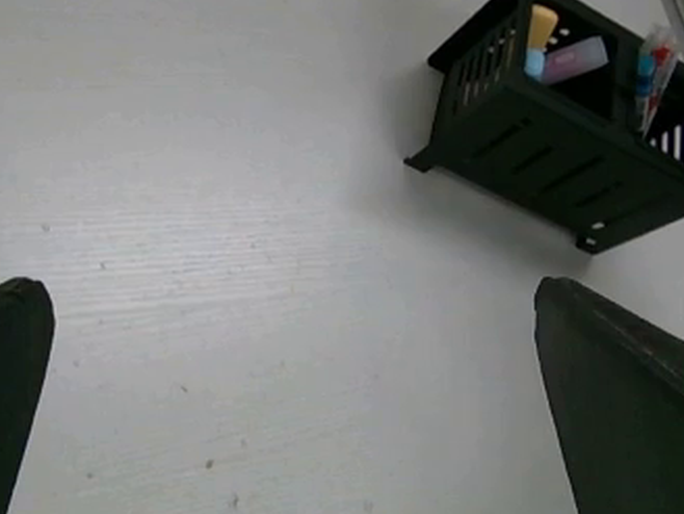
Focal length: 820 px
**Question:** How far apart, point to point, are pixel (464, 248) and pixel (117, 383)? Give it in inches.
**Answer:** 11.0 in

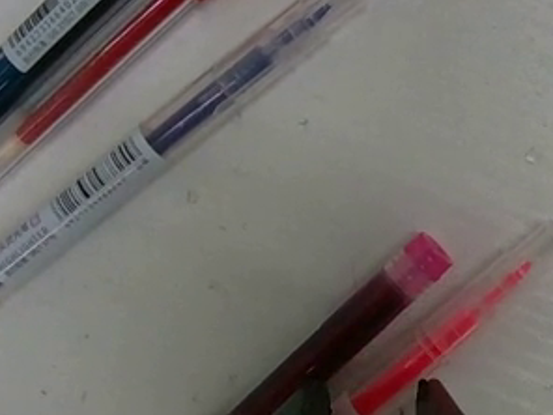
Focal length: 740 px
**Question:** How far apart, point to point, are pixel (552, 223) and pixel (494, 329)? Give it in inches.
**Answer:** 1.0 in

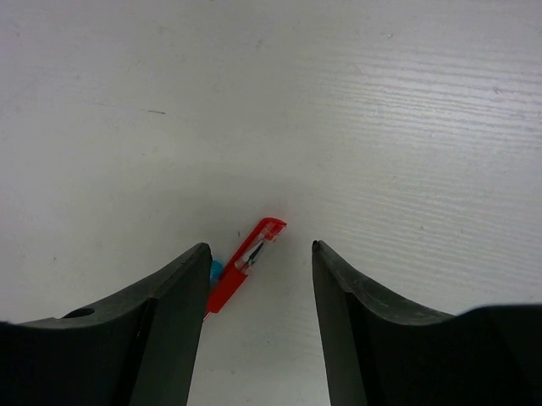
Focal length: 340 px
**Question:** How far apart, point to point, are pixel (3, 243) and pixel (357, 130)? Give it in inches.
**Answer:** 8.9 in

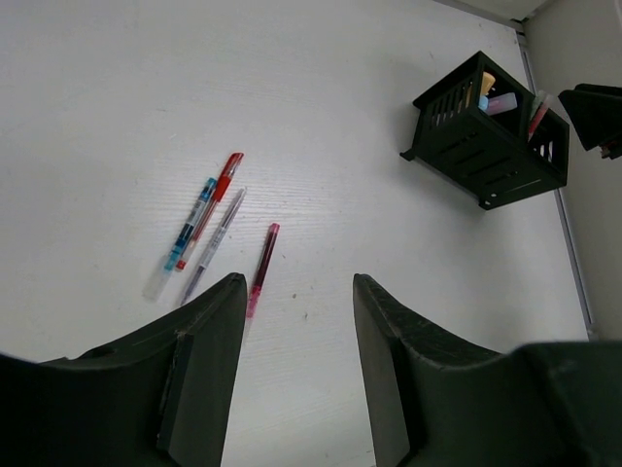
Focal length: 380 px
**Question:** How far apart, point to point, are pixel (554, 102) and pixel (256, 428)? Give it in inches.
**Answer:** 32.6 in

